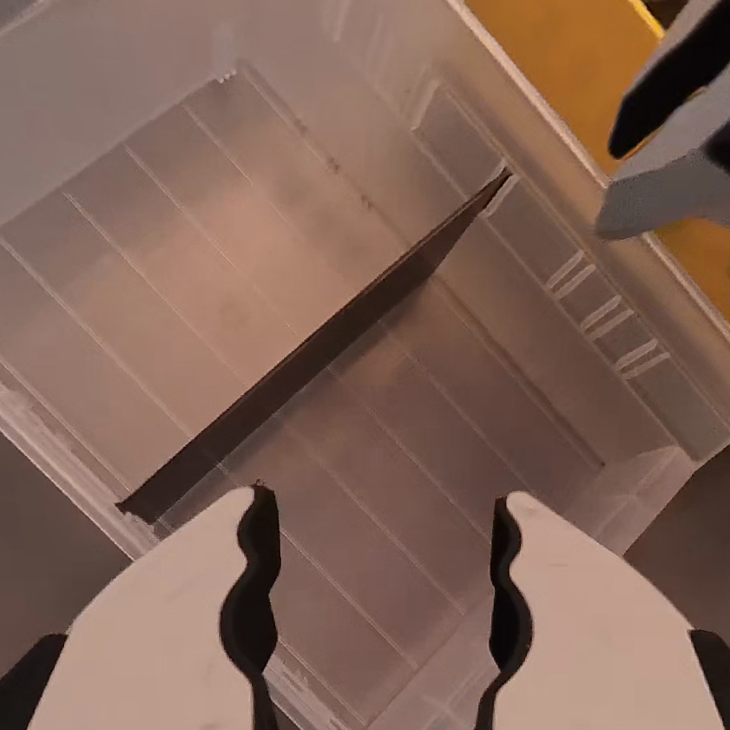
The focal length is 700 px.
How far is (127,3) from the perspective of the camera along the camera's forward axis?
301 mm

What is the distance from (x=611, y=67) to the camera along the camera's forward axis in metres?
0.331

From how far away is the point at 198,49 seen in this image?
0.350 meters

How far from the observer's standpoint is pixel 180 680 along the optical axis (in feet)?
0.256

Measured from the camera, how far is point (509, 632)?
0.304 ft

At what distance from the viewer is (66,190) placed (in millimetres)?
336

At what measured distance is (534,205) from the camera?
301 millimetres

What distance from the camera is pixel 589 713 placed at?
0.233 feet

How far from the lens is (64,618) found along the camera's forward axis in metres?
0.271
